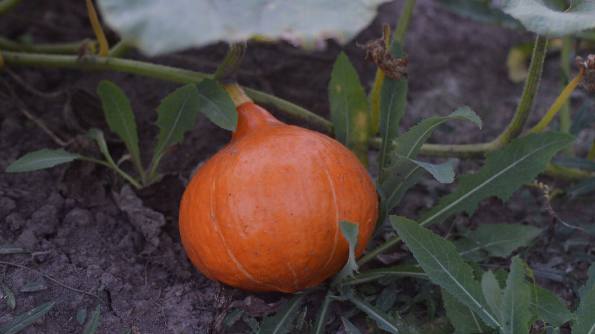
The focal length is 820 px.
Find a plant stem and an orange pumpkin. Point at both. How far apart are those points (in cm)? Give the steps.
Plant stem: at (157, 73), depth ≈ 79.6 cm
Orange pumpkin: at (276, 207), depth ≈ 65.1 cm
Difference across the image ≈ 16.1 cm
Depth difference = 79.6 - 65.1 = 14.5 cm
Straight-line distance = sqrt(difference across the image^2 + depth difference^2) = sqrt(16.1^2 + 14.5^2) = 21.7 cm
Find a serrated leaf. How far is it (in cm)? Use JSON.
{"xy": [501, 173], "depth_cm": 72.7}
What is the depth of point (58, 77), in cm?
95.6
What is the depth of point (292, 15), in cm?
55.3
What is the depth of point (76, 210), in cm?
76.8
